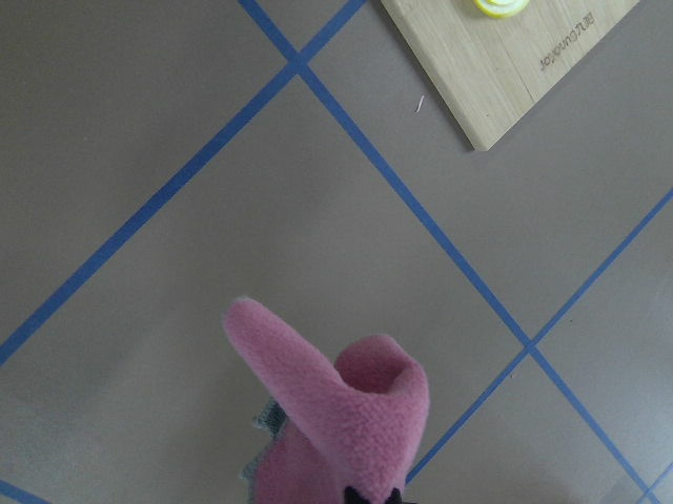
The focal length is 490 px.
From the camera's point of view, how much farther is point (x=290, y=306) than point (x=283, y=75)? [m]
Around 0.055m
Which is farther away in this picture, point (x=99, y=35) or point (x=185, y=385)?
Point (x=185, y=385)
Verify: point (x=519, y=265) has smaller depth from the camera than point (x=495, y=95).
No
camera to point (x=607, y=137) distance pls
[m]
Around 0.502m
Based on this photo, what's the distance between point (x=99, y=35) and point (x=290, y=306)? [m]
Around 0.245m
